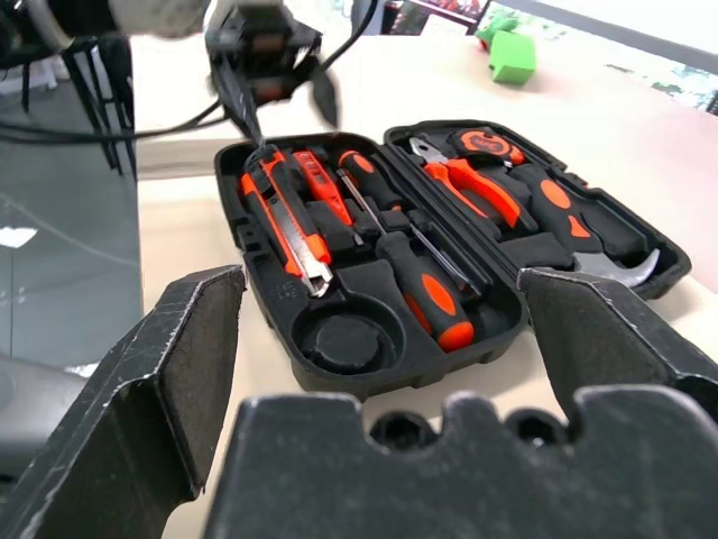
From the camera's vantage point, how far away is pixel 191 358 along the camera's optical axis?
6.7 centimetres

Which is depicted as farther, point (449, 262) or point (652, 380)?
point (449, 262)

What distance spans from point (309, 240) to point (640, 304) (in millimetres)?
230

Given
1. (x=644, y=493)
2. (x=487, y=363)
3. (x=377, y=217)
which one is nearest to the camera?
(x=644, y=493)

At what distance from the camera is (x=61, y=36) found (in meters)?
0.27

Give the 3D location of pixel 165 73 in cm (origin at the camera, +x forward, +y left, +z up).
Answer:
(51.7, 22.2, 23.0)

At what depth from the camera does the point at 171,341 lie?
6.3 cm

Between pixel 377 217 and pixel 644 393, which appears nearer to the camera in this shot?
pixel 644 393

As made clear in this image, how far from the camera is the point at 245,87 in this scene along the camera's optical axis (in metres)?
0.29

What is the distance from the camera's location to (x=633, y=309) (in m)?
0.07

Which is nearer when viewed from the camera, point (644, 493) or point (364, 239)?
point (644, 493)

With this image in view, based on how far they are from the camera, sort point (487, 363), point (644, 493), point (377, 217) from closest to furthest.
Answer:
point (644, 493) → point (487, 363) → point (377, 217)

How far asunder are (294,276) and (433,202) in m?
0.12

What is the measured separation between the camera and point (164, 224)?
325 millimetres

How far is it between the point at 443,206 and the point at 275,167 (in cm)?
13.0

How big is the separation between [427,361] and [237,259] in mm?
148

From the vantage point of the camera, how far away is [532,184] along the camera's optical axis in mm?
368

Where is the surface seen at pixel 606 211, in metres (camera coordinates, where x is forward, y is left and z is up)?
(0.355, -0.205, 0.046)

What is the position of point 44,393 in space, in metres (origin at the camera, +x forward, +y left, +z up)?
(0.353, 0.250, -0.102)

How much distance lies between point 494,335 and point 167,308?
215 mm

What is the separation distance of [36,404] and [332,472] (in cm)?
39.6

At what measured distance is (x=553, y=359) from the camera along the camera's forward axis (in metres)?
0.09

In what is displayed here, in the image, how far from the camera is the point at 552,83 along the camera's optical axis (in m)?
0.68
